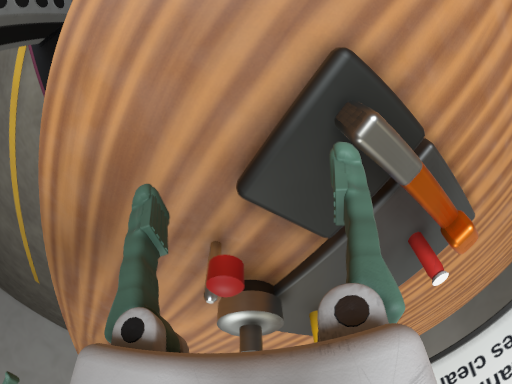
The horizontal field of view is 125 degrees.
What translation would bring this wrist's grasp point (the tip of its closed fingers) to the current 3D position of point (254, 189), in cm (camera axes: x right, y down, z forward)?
(0.6, 0.3, 9.3)

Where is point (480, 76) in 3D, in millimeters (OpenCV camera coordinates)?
(294, -151, 177)

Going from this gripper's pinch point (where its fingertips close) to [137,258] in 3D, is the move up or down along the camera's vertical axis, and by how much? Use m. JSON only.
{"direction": "down", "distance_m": 0.034}

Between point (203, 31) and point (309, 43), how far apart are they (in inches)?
3.74

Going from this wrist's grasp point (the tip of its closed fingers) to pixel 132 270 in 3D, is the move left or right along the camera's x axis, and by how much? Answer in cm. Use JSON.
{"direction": "left", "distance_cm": 4.2}

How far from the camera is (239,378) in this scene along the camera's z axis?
0.110ft

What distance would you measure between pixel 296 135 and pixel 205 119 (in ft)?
0.29

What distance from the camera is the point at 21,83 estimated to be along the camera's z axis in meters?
0.70

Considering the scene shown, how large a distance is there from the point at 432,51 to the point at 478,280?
0.82 m

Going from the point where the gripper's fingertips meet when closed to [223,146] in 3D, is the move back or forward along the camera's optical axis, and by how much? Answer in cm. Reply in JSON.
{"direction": "forward", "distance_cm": 9.8}

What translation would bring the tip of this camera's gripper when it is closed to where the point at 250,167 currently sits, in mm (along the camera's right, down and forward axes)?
(2, -18, 89)

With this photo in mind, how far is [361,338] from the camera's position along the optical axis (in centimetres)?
3.6

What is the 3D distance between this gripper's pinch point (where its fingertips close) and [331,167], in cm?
5.1

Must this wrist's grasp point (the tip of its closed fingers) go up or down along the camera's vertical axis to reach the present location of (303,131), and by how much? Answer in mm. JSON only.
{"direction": "up", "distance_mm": 47}

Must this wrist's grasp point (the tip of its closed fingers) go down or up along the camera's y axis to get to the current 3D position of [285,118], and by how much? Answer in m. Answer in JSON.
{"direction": "up", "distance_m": 0.060}

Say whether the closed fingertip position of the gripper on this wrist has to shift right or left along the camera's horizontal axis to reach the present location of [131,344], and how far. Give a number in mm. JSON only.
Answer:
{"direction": "left", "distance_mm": 29}

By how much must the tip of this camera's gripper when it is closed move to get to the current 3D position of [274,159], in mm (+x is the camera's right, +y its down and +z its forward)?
(24, -24, 76)

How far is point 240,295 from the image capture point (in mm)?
334

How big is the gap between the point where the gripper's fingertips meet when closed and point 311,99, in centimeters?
10.1

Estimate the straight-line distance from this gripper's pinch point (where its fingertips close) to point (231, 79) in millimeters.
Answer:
115
